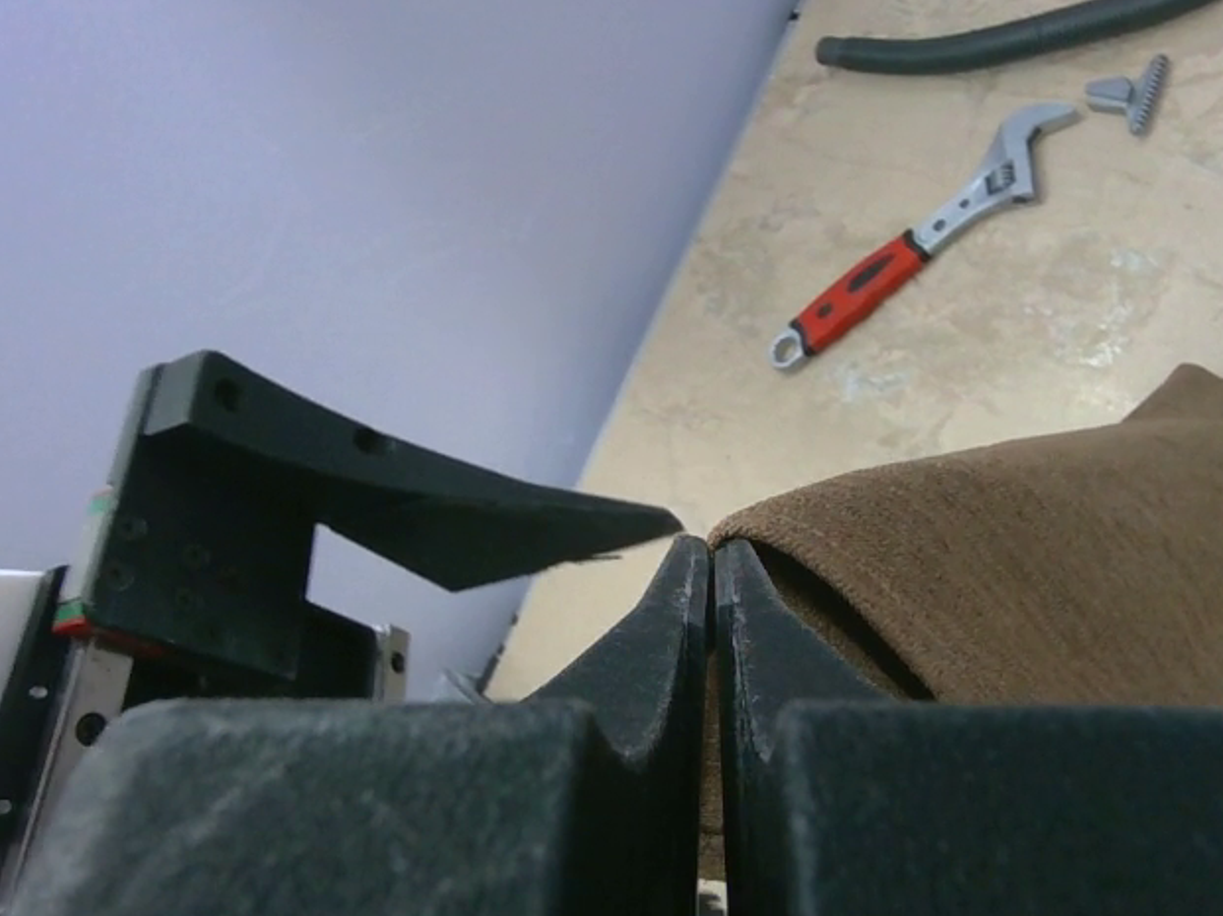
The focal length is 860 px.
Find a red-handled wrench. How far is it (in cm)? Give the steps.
Pixel: (897, 266)
Opposite edges: (810, 357), (1077, 109)
Apparent span = √((1077 - 810)² + (357 - 109)²) = 364 px
Physical span ≈ 23.1 cm
Distance = focal length × physical span / apparent span = 860 × 23.1 / 364 = 54.6 cm
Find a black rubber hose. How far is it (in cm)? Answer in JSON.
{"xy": [1032, 28], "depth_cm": 55.1}
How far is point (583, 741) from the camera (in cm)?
3.7
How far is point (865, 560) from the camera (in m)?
0.155
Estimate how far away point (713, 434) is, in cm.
65.8
